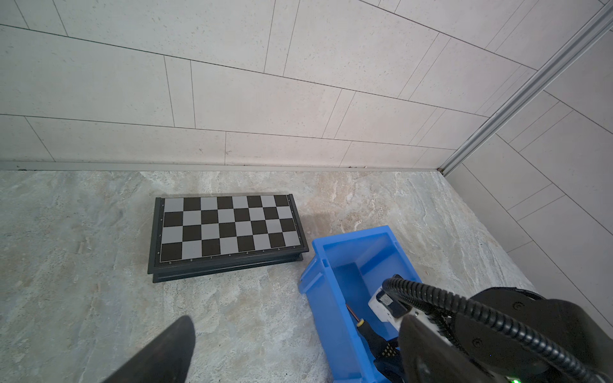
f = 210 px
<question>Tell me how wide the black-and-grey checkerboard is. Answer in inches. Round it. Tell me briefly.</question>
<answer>About 4 inches, judging by the image.</answer>
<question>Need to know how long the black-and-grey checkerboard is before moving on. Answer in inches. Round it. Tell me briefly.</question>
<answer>Roughly 8 inches at its longest.</answer>
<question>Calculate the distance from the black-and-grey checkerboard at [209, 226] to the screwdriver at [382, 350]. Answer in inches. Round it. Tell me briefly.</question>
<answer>Best guess: 12 inches.</answer>
